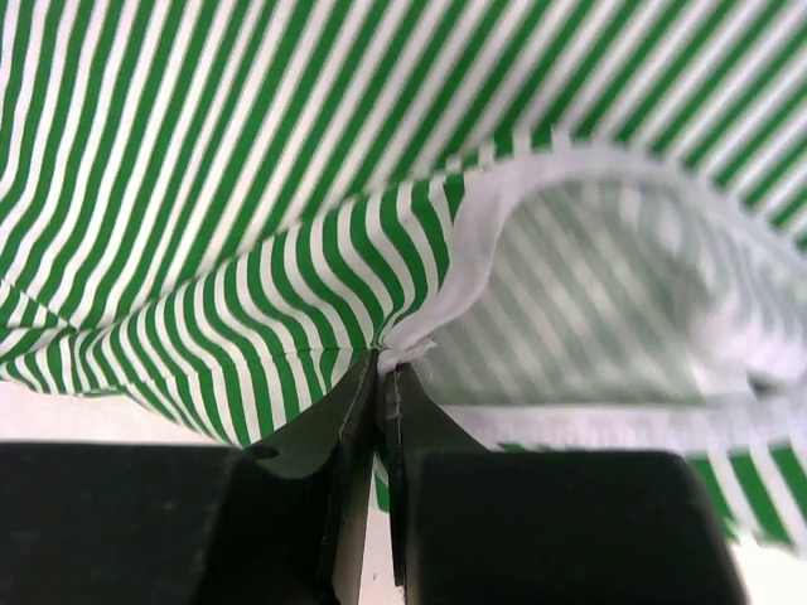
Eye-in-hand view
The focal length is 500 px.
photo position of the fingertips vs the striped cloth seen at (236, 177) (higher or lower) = lower
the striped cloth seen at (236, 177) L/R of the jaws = left
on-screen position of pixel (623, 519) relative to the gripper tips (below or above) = below
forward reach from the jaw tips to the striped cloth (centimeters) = 5.8
